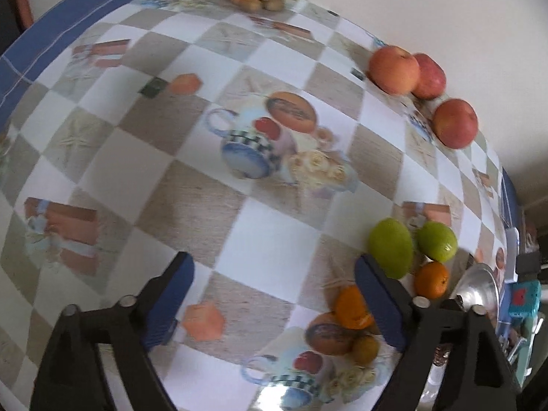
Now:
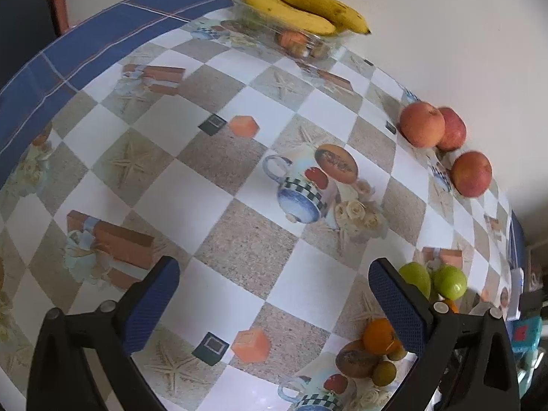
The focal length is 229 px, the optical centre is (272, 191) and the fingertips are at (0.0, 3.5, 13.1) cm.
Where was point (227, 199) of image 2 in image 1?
[167, 161]
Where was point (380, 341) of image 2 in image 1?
[355, 313]
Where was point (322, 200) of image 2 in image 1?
[274, 152]
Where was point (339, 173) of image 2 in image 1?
[294, 122]
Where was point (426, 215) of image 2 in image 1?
[404, 166]
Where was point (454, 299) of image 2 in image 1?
[444, 261]
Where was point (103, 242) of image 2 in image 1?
[54, 223]
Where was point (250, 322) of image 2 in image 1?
[198, 294]
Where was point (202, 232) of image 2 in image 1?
[142, 199]
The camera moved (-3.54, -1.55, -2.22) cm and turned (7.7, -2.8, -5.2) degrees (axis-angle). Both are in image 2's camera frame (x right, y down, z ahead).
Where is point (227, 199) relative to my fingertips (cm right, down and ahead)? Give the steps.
Match in image 1: (167, 161)
Lens distortion: too large to triangulate
Depth by eye ≈ 19.6 cm
Right of the camera = (x - centre x) * depth / focal length = (227 - 272) * 19.6 / 229 = -3.9 cm
Down from the camera = (y - centre y) * depth / focal length = (199 - 191) * 19.6 / 229 = 0.7 cm
From the fingertips = (right, down, depth) - fingertips = (-3.9, 0.7, 19.6) - (0.0, 3.5, 13.1) = (-3.9, -2.8, 6.5) cm
Is that point where the fingertips would close? no
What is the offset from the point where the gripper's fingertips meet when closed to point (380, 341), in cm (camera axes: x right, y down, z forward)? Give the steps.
Match in image 1: (355, 313)
Lens distortion: too large to triangulate
Depth by eye ≈ 14.9 cm
Right of the camera ≈ 9.3 cm
Down from the camera ≈ 12.9 cm
From the fingertips = (right, down, depth) - fingertips = (9.3, 12.9, 14.9) - (0.0, 3.5, 13.1) = (9.3, 9.4, 1.8) cm
Is that point where the fingertips would close? no
